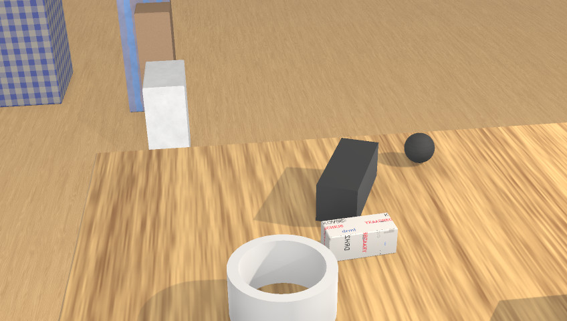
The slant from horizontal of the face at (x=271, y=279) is 90 deg.
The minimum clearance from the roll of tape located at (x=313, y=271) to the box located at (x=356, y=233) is 3.4 centimetres.
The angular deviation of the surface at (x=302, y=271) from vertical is 0 deg.
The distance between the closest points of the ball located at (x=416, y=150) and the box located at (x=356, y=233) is 15.4 centimetres.
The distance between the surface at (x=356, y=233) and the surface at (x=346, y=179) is 8.1 centimetres.
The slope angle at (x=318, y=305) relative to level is 90 deg.
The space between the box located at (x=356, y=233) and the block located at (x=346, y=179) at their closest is 2.4 centimetres.
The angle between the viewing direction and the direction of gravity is 62 deg.
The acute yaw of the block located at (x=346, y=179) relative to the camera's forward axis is 18 deg.
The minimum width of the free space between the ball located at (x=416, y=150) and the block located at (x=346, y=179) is 4.7 centimetres.
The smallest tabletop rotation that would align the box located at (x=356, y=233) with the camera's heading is 78 deg.
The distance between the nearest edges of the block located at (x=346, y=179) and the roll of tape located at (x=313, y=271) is 10.0 centimetres.
